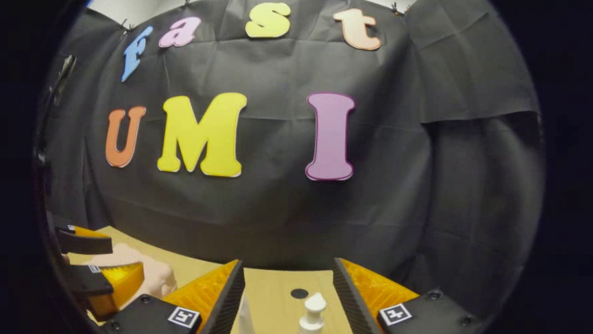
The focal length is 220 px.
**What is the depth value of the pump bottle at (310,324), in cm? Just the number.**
29.9

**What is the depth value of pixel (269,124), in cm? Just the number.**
74.9

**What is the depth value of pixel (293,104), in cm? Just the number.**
75.1

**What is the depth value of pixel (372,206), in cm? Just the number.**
77.0

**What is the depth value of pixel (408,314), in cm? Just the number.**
6.0

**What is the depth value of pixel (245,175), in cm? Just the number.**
75.3

